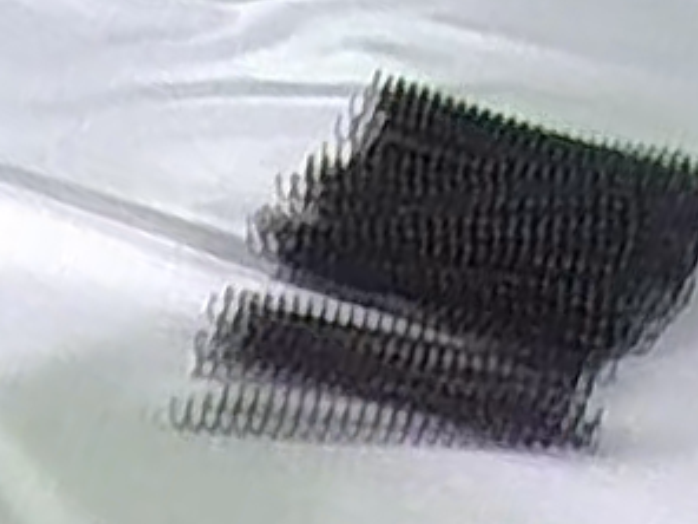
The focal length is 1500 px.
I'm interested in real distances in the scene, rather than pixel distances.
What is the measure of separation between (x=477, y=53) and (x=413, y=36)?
38mm

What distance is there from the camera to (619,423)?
59.3cm

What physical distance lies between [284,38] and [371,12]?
5.9 centimetres

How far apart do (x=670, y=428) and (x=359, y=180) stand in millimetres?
177

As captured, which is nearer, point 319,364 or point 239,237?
point 319,364

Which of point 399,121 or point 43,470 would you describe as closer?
point 43,470

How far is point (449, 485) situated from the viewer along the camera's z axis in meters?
0.567

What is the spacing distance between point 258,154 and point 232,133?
0.037 meters

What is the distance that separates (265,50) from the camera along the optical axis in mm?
861

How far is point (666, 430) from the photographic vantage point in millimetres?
591

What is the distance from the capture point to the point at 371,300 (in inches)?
25.31

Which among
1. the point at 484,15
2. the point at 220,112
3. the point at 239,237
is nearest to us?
the point at 239,237

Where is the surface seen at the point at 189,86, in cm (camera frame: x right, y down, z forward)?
(-8.5, -9.5, 83.1)

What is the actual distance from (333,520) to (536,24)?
43.6cm

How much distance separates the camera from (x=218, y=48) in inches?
34.07

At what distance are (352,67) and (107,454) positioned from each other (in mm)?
329

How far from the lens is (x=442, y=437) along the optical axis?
58.5 cm

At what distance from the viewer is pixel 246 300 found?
2.113 feet

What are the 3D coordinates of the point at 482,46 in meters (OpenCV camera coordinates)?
(0.078, -0.126, 0.886)

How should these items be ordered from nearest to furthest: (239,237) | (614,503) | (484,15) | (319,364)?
1. (614,503)
2. (319,364)
3. (239,237)
4. (484,15)

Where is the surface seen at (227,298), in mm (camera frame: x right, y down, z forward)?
(-51, 16, 644)

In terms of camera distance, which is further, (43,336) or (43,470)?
(43,336)

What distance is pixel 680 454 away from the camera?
58.0 centimetres
